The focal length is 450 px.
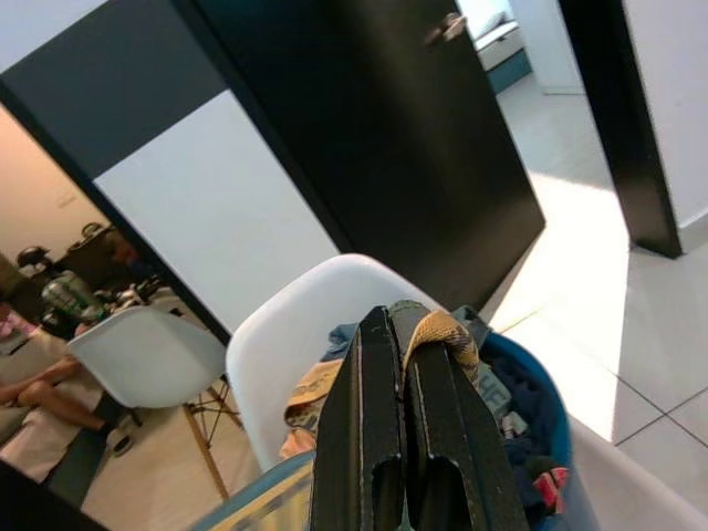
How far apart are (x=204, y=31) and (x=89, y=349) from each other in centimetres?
82.7

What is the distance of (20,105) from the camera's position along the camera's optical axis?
0.82 m

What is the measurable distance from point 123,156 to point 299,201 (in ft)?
1.20

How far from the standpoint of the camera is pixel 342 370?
3.23 inches

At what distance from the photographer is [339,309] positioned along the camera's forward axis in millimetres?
636

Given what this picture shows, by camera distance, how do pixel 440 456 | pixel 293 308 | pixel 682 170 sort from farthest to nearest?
pixel 682 170
pixel 293 308
pixel 440 456

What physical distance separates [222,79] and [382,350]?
93.9 centimetres

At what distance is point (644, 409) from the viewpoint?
1.01 meters

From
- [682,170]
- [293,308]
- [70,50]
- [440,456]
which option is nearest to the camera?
[440,456]

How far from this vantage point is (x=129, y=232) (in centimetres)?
95.1

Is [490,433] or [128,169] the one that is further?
[128,169]

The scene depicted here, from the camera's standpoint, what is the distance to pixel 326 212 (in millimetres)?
1007

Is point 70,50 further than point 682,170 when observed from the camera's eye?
No

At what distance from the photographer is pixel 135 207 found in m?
0.95

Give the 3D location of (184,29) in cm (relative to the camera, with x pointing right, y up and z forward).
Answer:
(-32.8, 43.5, 84.4)

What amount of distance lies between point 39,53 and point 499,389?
0.96m

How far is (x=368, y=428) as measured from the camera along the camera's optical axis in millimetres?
69

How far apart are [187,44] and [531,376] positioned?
32.78 inches

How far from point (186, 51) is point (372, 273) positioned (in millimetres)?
591

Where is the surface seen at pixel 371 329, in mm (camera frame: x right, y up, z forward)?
(3, -14, 90)

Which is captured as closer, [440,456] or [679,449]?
[440,456]

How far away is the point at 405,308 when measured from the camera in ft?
0.33

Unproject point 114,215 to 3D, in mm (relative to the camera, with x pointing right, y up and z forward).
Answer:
(-509, 90, 933)
